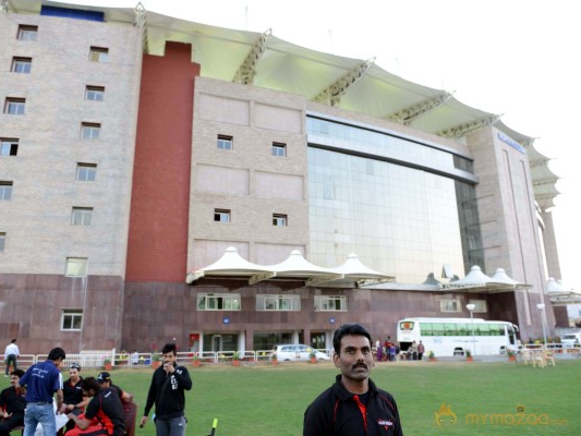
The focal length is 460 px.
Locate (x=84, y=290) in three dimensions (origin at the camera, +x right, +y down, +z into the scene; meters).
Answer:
(-14.27, 5.02, 31.43)

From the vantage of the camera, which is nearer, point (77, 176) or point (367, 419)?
point (367, 419)

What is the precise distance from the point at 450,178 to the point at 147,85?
37.4m

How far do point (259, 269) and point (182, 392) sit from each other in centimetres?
2756

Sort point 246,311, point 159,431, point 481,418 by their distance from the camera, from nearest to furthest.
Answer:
point 159,431, point 481,418, point 246,311

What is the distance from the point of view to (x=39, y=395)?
7.54m

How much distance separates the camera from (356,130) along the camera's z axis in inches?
1950

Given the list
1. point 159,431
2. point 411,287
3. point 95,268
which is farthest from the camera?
point 411,287

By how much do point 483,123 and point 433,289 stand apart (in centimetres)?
2578

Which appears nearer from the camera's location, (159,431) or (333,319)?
(159,431)

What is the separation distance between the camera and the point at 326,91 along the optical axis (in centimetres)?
5437

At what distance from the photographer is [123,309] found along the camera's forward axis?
33.9 metres

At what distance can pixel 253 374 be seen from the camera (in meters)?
23.6

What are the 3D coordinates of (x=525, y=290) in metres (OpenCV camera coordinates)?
(28.07, 8.65, 55.47)

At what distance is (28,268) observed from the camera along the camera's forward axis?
31.0m

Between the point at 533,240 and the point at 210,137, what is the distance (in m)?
45.5

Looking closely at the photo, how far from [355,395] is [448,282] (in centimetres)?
5092

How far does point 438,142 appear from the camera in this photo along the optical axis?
5622 centimetres

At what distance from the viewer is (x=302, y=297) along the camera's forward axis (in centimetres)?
4051

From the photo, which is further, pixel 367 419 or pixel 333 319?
pixel 333 319

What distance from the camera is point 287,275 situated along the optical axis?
36723 millimetres

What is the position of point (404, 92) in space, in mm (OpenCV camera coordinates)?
(13573, -14948, 54860)

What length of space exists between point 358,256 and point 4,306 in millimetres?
30891
